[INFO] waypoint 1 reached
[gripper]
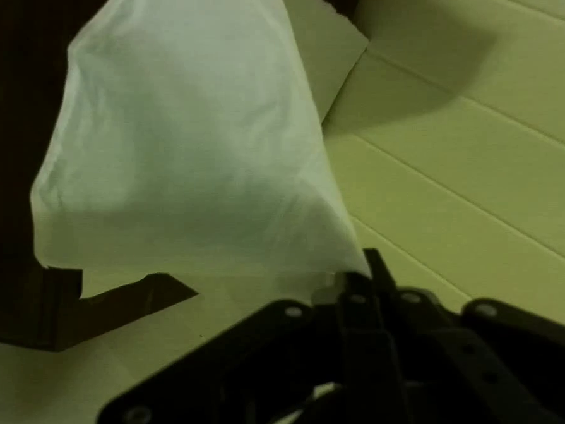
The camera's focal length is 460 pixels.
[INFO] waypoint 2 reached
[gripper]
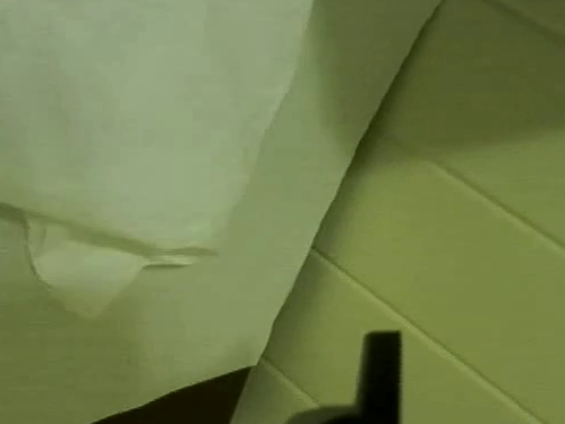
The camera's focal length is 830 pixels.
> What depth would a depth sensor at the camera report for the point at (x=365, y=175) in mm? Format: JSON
{"answer_mm": 447}
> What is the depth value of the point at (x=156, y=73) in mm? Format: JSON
{"answer_mm": 313}
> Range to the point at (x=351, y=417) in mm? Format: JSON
{"answer_mm": 123}
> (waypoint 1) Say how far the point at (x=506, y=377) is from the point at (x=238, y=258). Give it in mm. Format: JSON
{"answer_mm": 98}
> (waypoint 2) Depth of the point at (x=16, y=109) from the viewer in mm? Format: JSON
{"answer_mm": 282}
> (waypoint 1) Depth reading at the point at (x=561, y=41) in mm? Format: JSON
{"answer_mm": 385}
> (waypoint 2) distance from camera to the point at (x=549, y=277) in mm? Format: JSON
{"answer_mm": 386}
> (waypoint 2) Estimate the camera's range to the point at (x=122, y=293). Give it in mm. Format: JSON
{"answer_mm": 369}
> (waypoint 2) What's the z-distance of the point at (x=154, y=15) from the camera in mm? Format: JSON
{"answer_mm": 298}
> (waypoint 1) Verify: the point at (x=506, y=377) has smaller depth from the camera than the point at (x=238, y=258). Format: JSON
{"answer": true}
